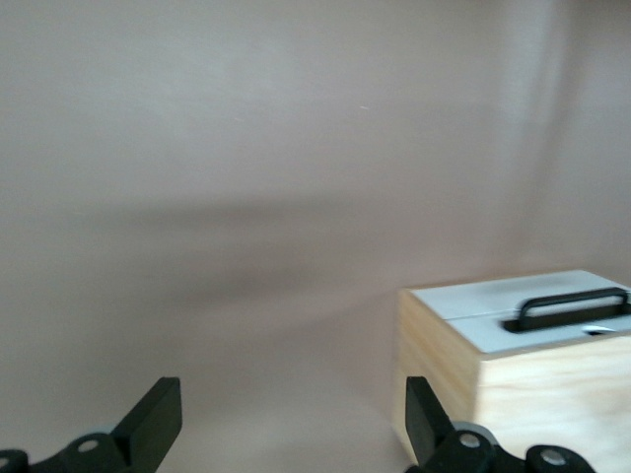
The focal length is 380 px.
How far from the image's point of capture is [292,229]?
0.514 m

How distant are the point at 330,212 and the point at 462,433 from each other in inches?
16.68

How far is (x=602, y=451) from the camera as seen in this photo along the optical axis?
0.462m

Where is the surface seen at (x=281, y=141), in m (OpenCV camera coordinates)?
(-0.047, -0.125, 0.480)

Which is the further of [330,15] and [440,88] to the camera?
[440,88]

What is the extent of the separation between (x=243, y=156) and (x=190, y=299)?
20.0cm

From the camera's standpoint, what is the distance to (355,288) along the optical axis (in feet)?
1.841

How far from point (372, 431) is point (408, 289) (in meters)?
0.260

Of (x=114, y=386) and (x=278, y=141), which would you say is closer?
(x=278, y=141)

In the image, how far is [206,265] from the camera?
500 millimetres

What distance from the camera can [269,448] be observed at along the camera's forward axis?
0.600m

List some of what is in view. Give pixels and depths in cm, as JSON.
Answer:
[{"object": "handle", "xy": [573, 307], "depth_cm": 46.2}, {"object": "chest", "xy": [514, 383], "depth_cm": 40.4}]

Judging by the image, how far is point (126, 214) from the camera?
0.460 m

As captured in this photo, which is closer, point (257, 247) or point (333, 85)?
point (333, 85)

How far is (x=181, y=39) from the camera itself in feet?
1.392

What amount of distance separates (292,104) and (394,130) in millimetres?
141

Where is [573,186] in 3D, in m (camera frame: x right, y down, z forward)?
(0.406, -0.086, 0.603)

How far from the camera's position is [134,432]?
0.115m
